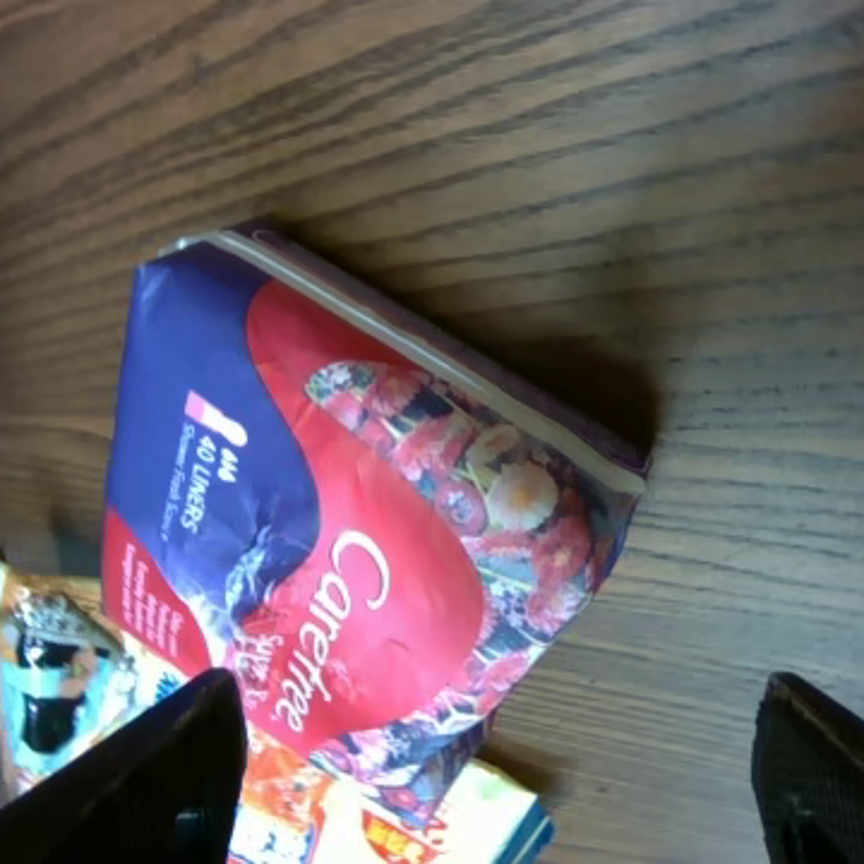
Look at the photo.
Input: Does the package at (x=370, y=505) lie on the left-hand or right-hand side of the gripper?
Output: left
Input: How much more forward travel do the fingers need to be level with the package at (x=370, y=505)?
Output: around 6.7 cm
